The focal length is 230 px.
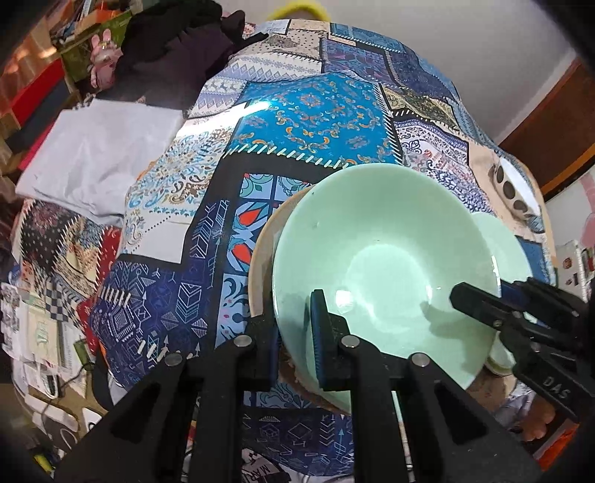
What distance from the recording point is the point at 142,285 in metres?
0.145

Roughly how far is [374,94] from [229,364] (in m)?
0.430

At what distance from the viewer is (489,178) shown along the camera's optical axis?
31.2cm

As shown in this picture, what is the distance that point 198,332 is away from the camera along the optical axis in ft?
0.455

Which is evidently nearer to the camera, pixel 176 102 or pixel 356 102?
pixel 356 102

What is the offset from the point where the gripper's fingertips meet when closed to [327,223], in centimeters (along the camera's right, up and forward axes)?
(1.7, 4.4, 0.1)

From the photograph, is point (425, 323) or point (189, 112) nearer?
point (425, 323)

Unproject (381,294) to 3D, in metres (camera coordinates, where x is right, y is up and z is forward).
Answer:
(0.057, -0.037, 0.146)

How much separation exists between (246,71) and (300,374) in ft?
1.573

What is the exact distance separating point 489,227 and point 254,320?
0.912ft

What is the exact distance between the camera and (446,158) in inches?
10.86

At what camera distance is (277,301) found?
0.095 meters

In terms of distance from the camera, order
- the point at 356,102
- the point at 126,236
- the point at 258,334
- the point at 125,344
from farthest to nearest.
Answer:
the point at 356,102 > the point at 126,236 > the point at 125,344 > the point at 258,334

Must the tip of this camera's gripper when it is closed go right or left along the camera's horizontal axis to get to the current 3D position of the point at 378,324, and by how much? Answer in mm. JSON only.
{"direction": "right", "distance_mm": 53}

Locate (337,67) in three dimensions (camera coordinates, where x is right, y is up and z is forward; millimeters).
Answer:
(88, 382, 395)

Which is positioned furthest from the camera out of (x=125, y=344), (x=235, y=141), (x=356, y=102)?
(x=356, y=102)

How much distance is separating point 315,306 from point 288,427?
0.335 feet

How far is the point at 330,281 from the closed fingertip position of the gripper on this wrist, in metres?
0.024

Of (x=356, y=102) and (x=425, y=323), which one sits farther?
(x=356, y=102)

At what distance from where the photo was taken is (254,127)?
0.761 feet

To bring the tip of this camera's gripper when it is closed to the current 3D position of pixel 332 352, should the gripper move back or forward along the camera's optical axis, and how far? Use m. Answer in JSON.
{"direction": "back", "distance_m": 0.058}

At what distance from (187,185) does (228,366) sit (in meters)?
0.186

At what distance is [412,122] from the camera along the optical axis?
289mm

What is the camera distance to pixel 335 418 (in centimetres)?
12.5

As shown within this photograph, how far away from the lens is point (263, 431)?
0.382 feet

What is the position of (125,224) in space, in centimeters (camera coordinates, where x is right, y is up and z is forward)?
(-16.9, 1.5, 17.6)

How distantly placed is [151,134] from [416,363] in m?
0.485
